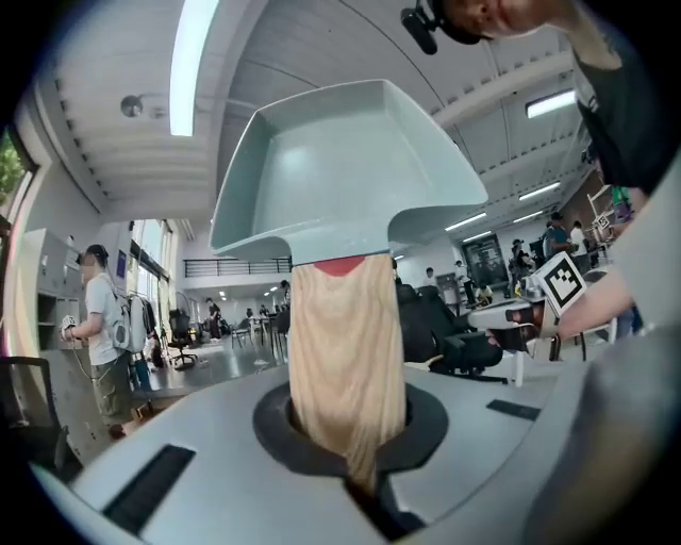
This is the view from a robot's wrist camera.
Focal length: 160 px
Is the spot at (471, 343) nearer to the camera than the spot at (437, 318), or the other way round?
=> The spot at (471, 343).
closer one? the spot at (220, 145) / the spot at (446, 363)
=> The spot at (446, 363).
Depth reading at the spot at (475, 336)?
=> 881 mm.
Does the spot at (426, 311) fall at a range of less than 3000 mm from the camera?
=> Yep.
